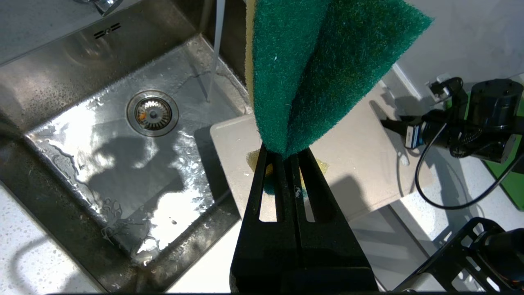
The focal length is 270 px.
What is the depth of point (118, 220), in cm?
55.7
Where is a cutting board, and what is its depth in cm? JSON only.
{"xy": [370, 172], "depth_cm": 48.0}
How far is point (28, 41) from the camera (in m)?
0.382
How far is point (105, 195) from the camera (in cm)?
55.9
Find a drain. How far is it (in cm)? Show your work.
Pixel: (152, 107)
Edge pixels: (152, 90), (152, 136)
Size in the image = 136 − 90 = 46 px
Actual size ≈ 11.3 cm
Distance = focal length × actual size ÷ size in the image = 270 × 11.3 ÷ 46 = 66.3 cm
